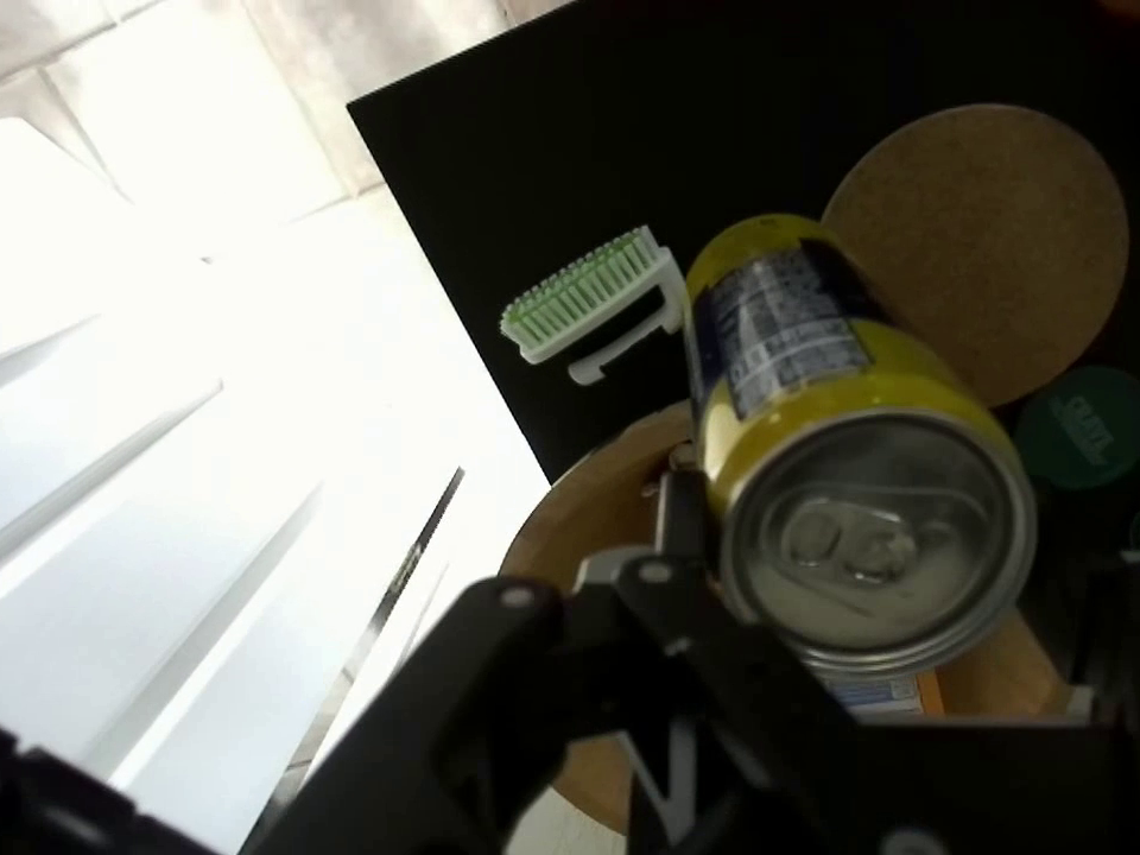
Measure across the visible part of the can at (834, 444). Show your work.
Real size: about 5.0 cm
Opposite edges: (703, 469), (991, 416)
Apparent size = sqrt((991 - 703)^2 + (469 - 416)^2) = 293 px
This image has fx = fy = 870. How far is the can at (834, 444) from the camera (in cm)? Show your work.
Depth = focal length * real size / apparent size = 870 * 5.0 / 293 = 14.8 cm
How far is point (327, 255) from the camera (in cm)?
125.4
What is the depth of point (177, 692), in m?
0.80
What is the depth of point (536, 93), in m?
0.47
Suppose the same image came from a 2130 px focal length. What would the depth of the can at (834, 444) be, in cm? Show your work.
Depth = focal length * real size / apparent size = 2130 * 5.0 / 293 = 36.3 cm
